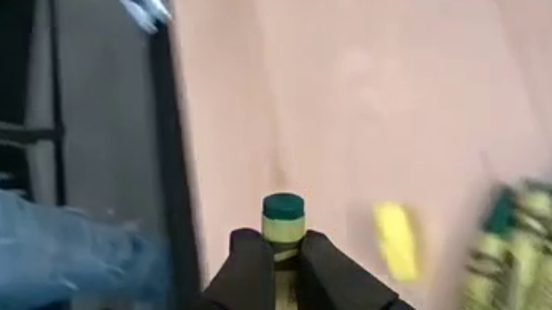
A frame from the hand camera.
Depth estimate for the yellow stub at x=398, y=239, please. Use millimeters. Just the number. 163
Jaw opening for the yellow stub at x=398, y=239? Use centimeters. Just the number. 1.2
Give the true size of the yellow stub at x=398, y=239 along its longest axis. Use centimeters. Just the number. 2.4
